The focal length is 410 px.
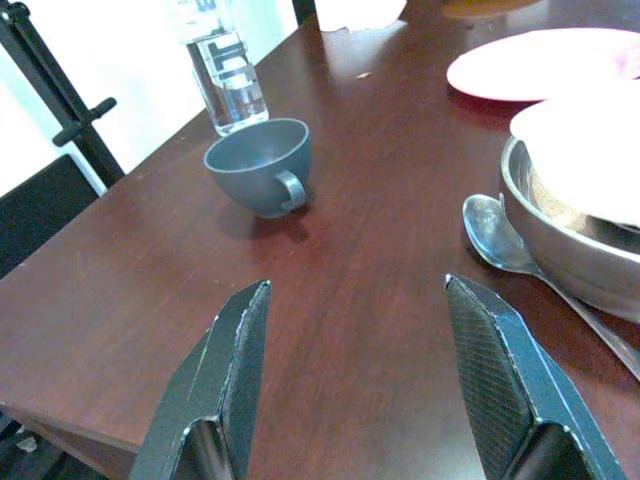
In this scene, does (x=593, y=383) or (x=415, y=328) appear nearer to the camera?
(x=593, y=383)

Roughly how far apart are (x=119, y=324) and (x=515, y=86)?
1.528 ft

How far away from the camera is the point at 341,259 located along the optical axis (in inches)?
12.15

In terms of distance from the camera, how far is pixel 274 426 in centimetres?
22.1

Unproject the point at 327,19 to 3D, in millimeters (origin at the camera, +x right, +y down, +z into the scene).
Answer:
(7, -447, 829)

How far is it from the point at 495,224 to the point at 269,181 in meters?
0.171

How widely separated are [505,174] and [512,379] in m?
0.182

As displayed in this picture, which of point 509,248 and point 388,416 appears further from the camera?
point 509,248

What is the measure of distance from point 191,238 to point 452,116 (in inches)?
11.81

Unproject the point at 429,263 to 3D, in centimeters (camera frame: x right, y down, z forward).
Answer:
(7.3, 1.7, 28.3)

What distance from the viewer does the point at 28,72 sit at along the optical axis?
955 millimetres

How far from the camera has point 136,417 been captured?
24.7cm

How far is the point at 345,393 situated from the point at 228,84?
409 millimetres

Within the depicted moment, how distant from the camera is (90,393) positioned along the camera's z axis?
10.63 inches

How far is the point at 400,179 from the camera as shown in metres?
0.371

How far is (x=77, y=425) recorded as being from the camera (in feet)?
0.831

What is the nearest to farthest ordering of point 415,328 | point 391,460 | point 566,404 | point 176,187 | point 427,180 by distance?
point 566,404, point 391,460, point 415,328, point 427,180, point 176,187

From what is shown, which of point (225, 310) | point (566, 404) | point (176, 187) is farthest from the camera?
point (176, 187)

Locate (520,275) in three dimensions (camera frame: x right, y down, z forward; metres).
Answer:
(0.124, 0.023, 0.257)

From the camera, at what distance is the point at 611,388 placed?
0.194 metres

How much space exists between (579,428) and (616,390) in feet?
0.550

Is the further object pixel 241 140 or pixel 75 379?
pixel 241 140

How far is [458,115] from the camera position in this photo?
1.442 feet
